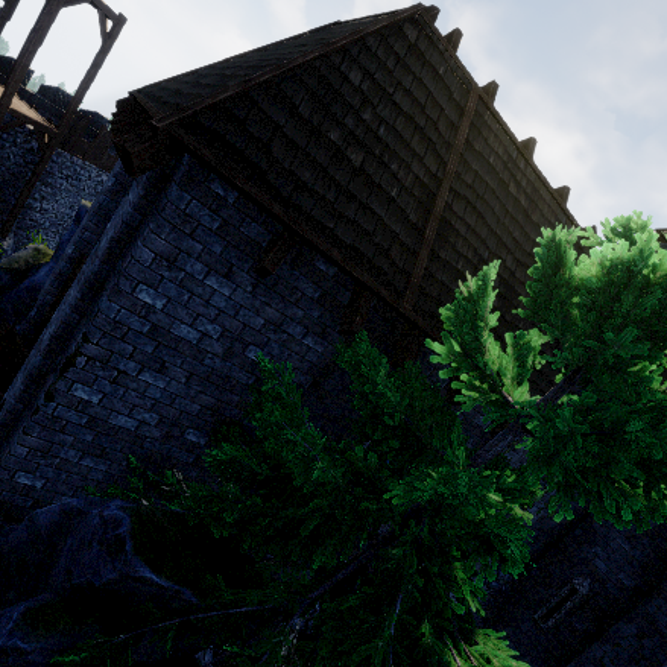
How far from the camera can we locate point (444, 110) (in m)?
7.22

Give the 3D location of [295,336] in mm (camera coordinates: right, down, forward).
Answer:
(-530, 70, 6609)

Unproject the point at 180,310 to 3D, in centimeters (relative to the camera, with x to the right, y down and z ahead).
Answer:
(-187, -25, 585)

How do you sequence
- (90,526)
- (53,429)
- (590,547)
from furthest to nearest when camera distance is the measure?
1. (590,547)
2. (53,429)
3. (90,526)

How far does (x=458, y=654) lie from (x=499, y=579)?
8.74 meters

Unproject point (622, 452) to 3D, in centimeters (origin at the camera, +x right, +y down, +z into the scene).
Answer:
(210, 88, 357)

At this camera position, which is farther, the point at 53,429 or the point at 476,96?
the point at 476,96

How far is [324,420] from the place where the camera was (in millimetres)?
7164

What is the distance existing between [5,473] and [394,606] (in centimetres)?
511

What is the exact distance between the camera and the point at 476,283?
193 inches

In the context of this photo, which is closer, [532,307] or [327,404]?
[532,307]

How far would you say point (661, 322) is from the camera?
3.95 meters

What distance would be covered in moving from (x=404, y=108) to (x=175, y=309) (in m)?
3.92

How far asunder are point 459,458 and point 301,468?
1.64m

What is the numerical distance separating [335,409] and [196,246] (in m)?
3.06

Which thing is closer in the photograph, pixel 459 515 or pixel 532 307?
pixel 459 515

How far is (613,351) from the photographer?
4035 millimetres

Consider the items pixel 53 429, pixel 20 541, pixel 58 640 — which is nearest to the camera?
pixel 58 640

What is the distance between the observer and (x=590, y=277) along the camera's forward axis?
4.14m

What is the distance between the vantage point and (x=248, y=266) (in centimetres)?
594

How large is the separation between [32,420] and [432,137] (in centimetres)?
638

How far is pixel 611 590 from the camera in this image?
1083 centimetres

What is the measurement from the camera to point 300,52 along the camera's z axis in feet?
21.1
